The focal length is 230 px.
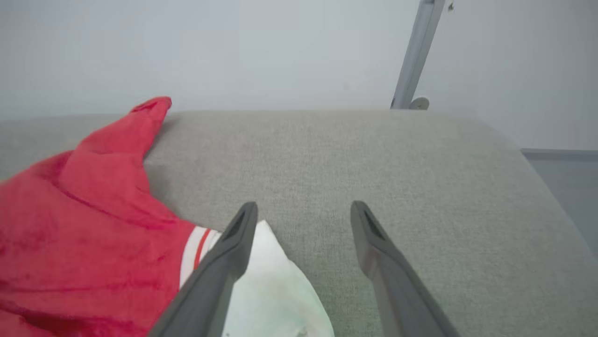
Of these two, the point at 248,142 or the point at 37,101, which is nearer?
the point at 248,142

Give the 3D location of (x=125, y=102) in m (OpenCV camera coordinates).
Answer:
(-0.382, -0.144, 0.507)

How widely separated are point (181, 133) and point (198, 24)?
22.0cm

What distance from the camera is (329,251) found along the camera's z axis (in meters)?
0.195

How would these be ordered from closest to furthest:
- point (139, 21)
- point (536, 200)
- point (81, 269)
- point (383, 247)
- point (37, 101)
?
point (383, 247) < point (81, 269) < point (536, 200) < point (139, 21) < point (37, 101)

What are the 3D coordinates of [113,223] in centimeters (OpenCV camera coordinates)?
(-15.7, 4.7, 19.4)

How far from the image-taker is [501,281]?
0.180 meters

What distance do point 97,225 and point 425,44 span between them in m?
0.588

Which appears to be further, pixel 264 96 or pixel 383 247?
pixel 264 96

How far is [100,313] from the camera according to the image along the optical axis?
0.154 metres

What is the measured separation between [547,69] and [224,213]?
727 mm

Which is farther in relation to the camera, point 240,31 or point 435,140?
point 240,31

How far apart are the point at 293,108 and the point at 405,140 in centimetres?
28.1

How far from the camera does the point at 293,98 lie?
49.5 centimetres

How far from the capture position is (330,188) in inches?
9.31

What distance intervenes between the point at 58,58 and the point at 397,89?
69.4 cm

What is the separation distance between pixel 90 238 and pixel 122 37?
1.296 ft

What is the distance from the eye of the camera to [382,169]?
0.836 ft

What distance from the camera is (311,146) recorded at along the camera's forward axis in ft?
0.920

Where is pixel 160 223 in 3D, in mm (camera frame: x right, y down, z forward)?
(-116, 47, 195)

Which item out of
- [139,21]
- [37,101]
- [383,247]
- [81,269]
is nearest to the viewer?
[383,247]

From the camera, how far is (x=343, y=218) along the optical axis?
0.701 feet

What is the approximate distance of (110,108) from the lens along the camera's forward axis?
0.517 metres
